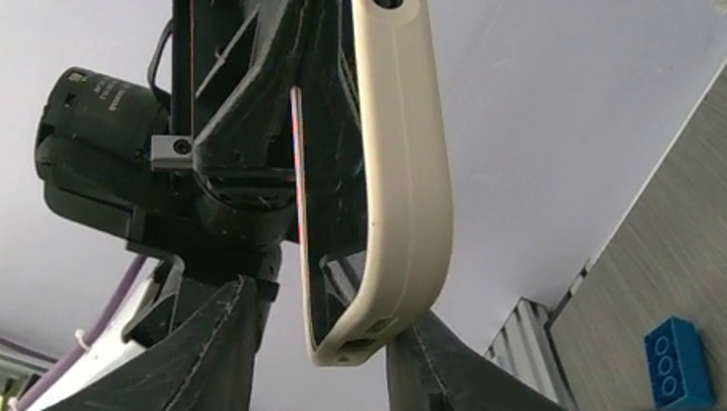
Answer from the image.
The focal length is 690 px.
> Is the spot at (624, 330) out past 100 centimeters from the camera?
no
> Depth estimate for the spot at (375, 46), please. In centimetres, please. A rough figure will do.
10 centimeters
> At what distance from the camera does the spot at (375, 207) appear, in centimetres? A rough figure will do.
9 centimeters
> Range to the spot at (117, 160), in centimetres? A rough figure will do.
31 centimeters
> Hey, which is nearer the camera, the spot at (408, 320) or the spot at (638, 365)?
the spot at (408, 320)
